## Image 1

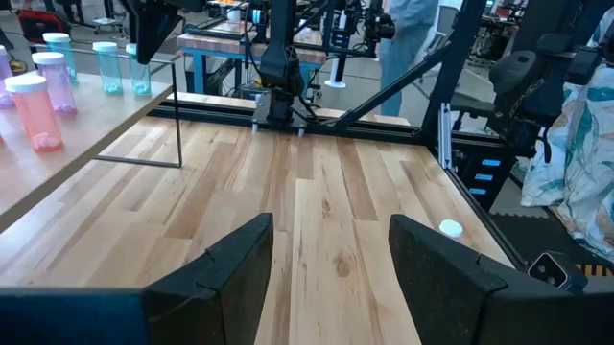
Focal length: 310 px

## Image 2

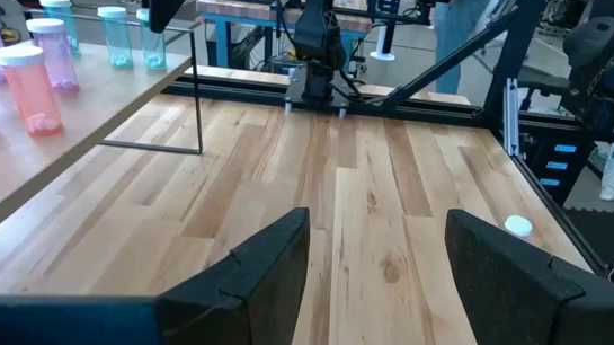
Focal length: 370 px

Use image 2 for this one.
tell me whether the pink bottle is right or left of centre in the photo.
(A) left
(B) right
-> A
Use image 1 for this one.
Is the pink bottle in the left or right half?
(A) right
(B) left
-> B
